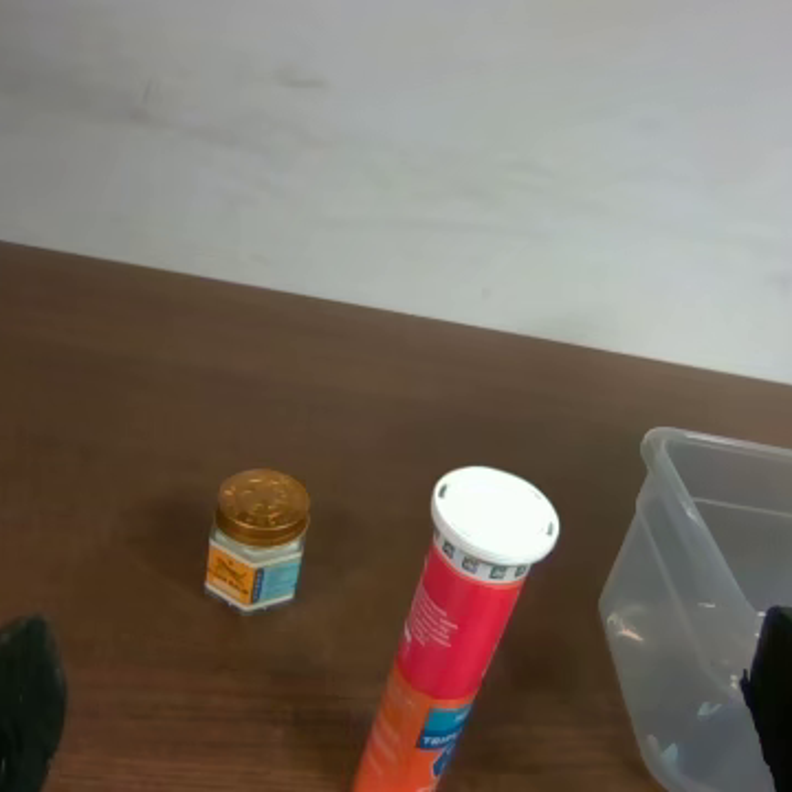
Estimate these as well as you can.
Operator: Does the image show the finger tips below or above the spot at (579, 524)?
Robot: Below.
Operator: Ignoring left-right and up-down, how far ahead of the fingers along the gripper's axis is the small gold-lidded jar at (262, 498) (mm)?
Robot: 180mm.
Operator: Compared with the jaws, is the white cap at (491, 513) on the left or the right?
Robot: Right.
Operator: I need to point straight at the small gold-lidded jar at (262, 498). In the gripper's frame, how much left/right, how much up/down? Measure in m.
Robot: 0.062m left, 0.098m down.
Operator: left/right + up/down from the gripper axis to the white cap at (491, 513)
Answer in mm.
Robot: 21mm right, 34mm down.
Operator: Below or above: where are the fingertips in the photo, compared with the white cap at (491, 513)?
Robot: Below.
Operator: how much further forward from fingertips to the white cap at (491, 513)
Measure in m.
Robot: 0.079m.
